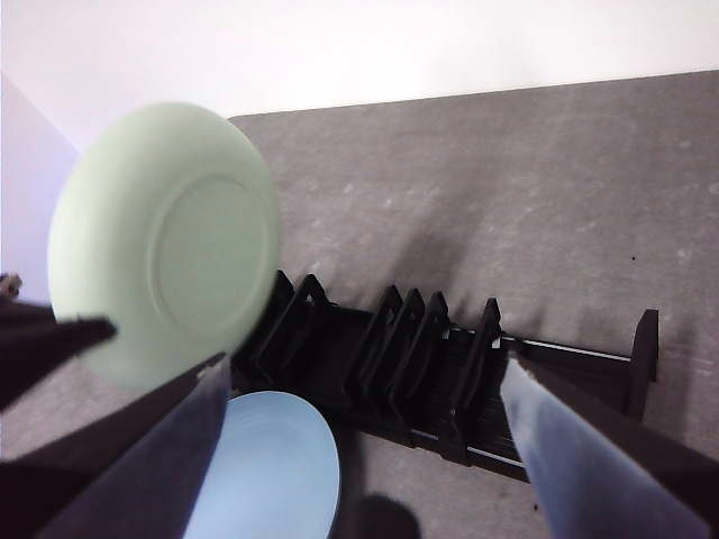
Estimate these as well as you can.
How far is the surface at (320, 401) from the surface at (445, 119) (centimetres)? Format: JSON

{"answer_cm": 45.6}

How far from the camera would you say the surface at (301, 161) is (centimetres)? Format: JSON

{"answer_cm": 80.8}

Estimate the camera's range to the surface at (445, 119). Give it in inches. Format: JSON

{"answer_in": 28.8}

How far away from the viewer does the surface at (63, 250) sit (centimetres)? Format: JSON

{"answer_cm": 28.9}

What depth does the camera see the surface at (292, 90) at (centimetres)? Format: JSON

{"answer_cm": 90.6}

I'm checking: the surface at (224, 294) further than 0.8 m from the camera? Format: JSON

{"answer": false}

